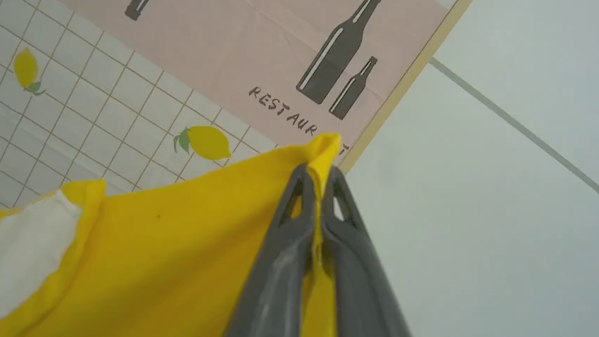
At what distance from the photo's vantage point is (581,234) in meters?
0.754

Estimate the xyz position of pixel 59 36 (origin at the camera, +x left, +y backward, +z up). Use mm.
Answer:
(347, -483, 191)

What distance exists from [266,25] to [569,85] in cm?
61.7

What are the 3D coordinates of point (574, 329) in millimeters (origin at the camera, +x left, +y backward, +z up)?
(-652, -823, -383)

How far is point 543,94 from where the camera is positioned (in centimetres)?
66.9

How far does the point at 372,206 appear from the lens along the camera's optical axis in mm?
725

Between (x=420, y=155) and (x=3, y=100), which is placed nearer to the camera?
(x=3, y=100)

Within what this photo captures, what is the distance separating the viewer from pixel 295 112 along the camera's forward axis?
52.1cm

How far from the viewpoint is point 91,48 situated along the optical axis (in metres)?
0.489

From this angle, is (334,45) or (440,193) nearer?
(334,45)

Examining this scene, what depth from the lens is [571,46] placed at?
64.3 centimetres

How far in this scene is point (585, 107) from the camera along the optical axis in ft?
2.223

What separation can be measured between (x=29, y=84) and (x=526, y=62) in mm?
861

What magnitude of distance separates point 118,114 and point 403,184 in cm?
53.8

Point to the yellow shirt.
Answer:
[134, 255]

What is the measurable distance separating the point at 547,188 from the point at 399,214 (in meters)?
0.320

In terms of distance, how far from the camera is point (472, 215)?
0.737m
